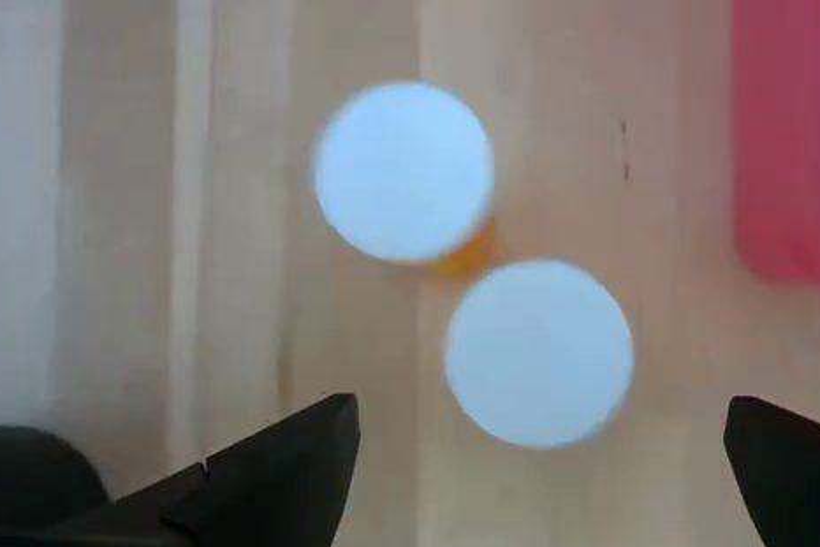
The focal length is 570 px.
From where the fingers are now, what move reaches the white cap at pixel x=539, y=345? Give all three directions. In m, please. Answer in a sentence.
The fingertips will meet the white cap at pixel x=539, y=345 after a gripper-frame move of 0.006 meters to the right, 0.004 meters up and 0.029 meters forward.
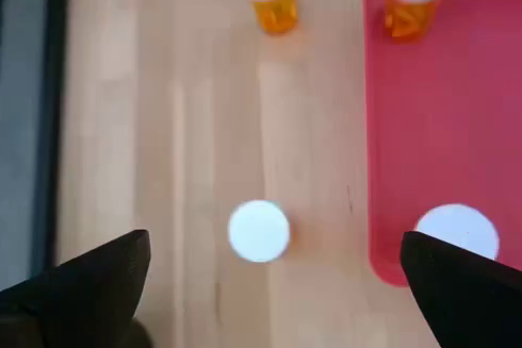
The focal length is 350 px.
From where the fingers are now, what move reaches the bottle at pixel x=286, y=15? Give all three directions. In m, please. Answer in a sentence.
The fingertips will meet the bottle at pixel x=286, y=15 after a gripper-frame move of 0.038 meters to the right, 0.098 meters up and 0.257 meters forward.
